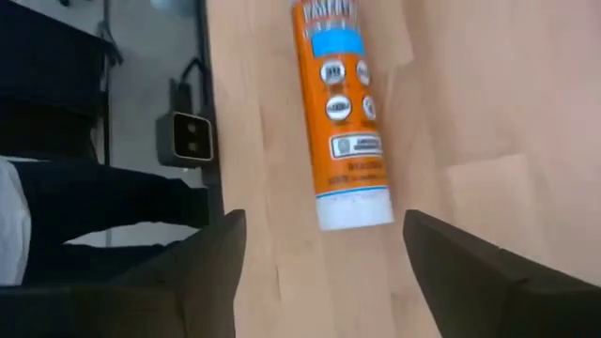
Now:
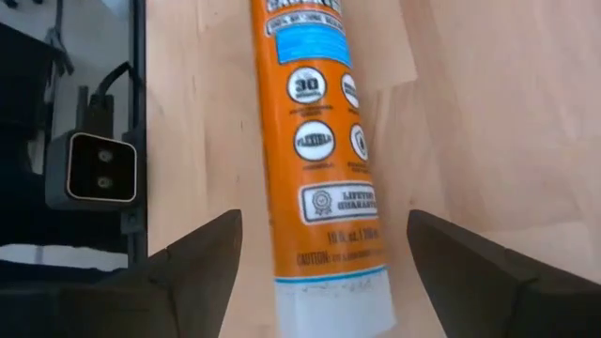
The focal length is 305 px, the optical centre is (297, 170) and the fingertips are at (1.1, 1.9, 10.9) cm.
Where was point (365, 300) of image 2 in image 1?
[372, 204]
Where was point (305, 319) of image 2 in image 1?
[335, 215]
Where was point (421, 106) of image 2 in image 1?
[416, 80]
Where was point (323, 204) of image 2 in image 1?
[344, 146]
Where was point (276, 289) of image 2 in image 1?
[317, 202]
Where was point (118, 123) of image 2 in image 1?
[195, 104]
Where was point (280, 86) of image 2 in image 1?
[315, 73]
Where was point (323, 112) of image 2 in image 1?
[344, 89]
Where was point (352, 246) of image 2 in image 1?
[363, 172]
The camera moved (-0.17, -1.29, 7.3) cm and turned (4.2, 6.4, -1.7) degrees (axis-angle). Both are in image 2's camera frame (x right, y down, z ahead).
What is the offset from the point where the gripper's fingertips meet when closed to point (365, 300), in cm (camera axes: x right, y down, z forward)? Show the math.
In image 1: (372, 204)
Lens distortion: small
Corrected for the turn = (372, 204) rotated by (-4.2, -6.4, 1.7) degrees = (336, 228)
Disparity in y = 228 - 300 = -72 px
Pixels from centre = 228 - 170 = 58 px
Depth = (focal length * move down - pixels from centre * move ahead) / disparity = (305 * (-1.29) - 58 * 7.3) / (-72) = (-393.45 - 423.4) / (-72) = -816.85 / (-72) = 11.3 cm
Right of the camera = (x - centre x) * depth / focal length = (365 - 297) * 11.3 / 305 = 2.5 cm
Down from the camera = (y - centre y) * depth / focal length = (300 - 170) * 11.3 / 305 = 4.8 cm
From the fingertips = (right, down, depth) - fingertips = (2.5, 4.8, 11.3) - (1.1, 1.9, 10.9) = (1.4, 2.9, 0.4) cm
Between the fingers? no
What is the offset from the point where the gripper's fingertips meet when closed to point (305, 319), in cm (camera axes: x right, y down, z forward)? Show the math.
In image 1: (335, 215)
Lens distortion: small
Corrected for the turn = (335, 215) rotated by (-4.2, -6.4, 1.7) degrees = (299, 238)
Disparity in y = 238 - 319 = -81 px
Pixels from centre = 238 - 170 = 68 px
Depth = (focal length * move down - pixels from centre * move ahead) / disparity = (305 * (-1.29) - 68 * 7.3) / (-81) = (-393.45 - 496.4) / (-81) = -889.85 / (-81) = 11.0 cm
Right of the camera = (x - centre x) * depth / focal length = (305 - 297) * 11.0 / 305 = 0.3 cm
Down from the camera = (y - centre y) * depth / focal length = (319 - 170) * 11.0 / 305 = 5.4 cm
From the fingertips = (right, down, depth) - fingertips = (0.3, 5.4, 11.0) - (1.1, 1.9, 10.9) = (-0.8, 3.5, 0.1) cm
Between the fingers? no
